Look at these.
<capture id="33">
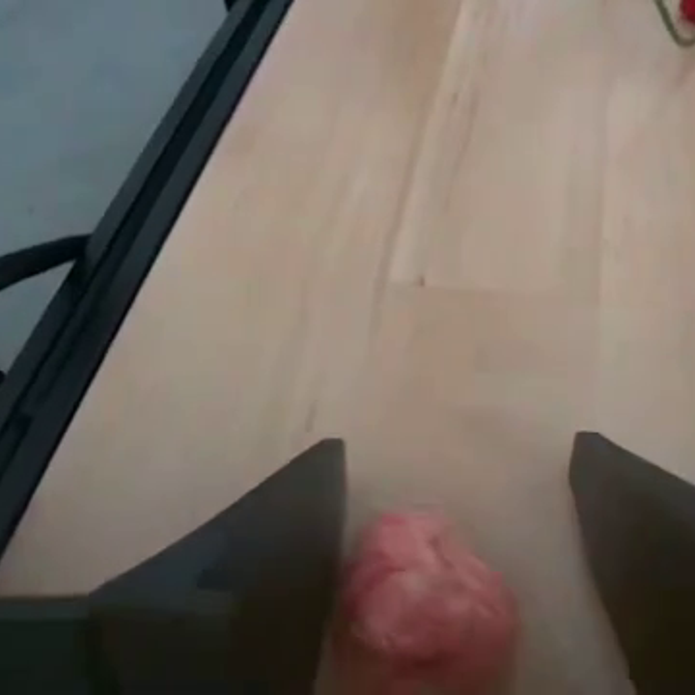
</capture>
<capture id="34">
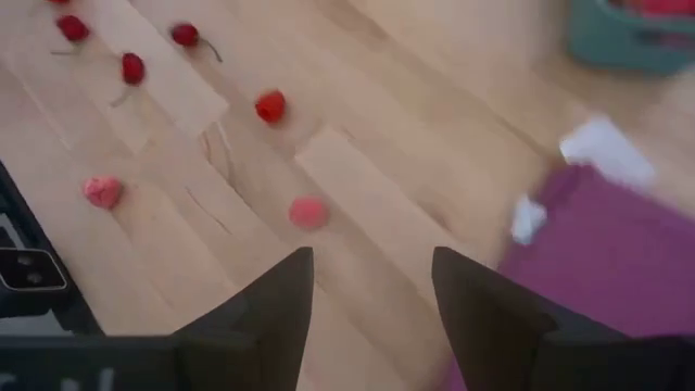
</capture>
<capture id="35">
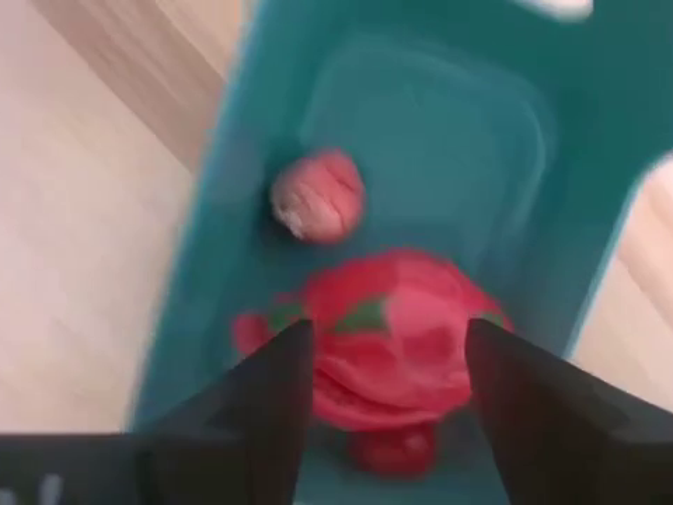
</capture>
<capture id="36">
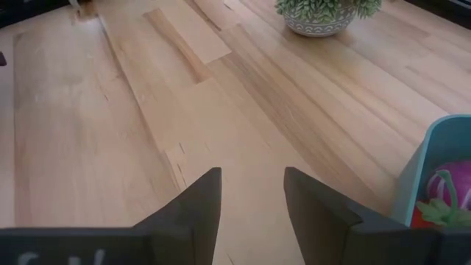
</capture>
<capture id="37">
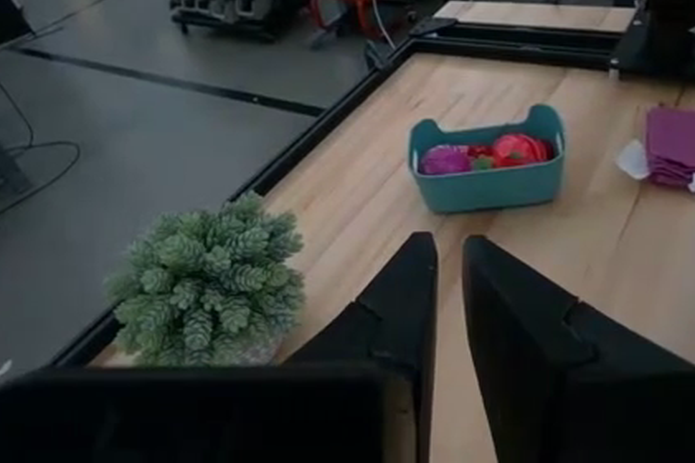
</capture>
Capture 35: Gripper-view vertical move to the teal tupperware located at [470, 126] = Up.
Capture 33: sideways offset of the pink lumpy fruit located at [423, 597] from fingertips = Left: 0.008 m.
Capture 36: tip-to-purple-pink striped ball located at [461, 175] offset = Right: 0.138 m, then down: 0.024 m, then forward: 0.038 m.
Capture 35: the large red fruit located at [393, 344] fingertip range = 0.009 m.
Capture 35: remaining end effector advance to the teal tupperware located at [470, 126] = 0.061 m.
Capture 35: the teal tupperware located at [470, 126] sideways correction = Right: 0.029 m.
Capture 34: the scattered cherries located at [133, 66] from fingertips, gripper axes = Left: 0.211 m, then up: 0.055 m, then forward: 0.259 m.
